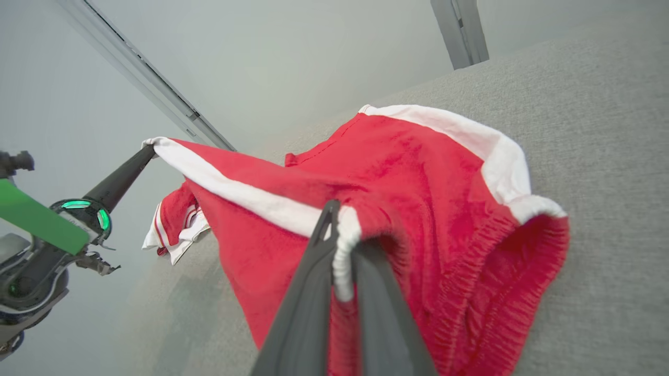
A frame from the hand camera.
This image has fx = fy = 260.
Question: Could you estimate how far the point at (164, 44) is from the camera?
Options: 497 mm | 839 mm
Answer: 839 mm

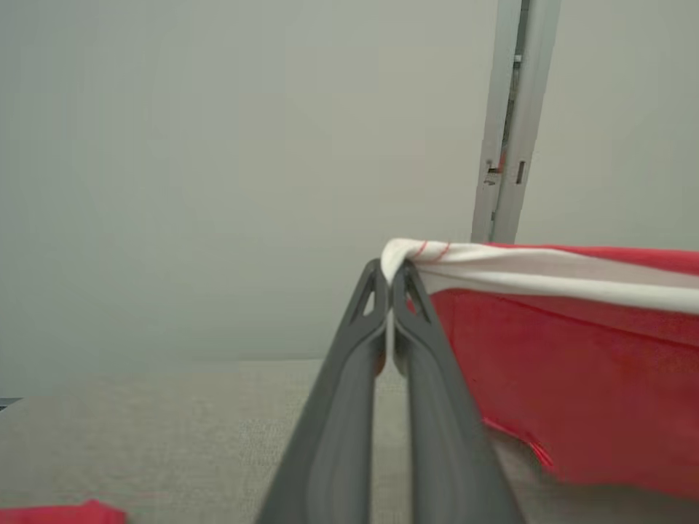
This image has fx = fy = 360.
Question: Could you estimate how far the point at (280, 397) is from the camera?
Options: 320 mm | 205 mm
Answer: 320 mm

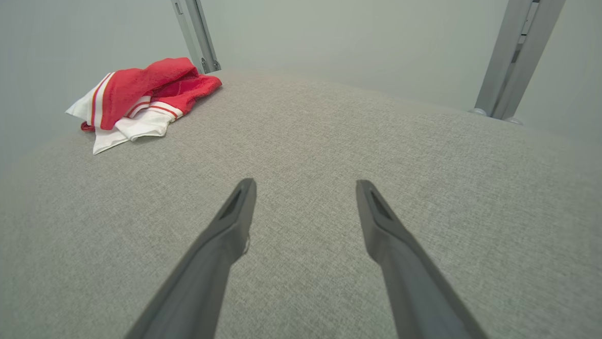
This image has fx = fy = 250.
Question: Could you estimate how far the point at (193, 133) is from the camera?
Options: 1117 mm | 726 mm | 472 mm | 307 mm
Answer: 307 mm

